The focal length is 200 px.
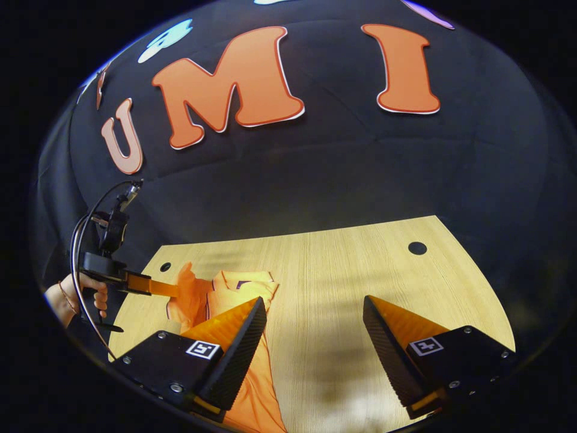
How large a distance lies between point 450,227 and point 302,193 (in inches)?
20.88

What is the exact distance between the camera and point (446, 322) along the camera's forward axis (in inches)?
8.07

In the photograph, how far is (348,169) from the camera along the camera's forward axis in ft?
1.41

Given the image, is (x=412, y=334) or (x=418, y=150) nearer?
(x=412, y=334)

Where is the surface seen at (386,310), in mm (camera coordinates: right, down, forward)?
(66, 74, 105)

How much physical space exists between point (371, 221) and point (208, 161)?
49.8cm

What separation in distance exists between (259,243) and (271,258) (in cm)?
9.9

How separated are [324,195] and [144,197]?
650 millimetres

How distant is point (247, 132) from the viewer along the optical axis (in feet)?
1.29

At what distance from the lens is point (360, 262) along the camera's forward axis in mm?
424

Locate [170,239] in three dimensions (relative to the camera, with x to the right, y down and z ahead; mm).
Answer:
(-521, 109, 723)

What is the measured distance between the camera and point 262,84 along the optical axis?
30.9 cm

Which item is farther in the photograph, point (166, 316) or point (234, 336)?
point (166, 316)

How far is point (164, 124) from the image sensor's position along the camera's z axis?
38.3 centimetres

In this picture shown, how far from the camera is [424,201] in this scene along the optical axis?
1.473 feet

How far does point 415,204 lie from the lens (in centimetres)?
46.2

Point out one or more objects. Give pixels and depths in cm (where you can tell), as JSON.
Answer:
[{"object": "raised sleeve", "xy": [187, 294]}, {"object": "shirt", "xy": [241, 288], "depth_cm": 41.4}]
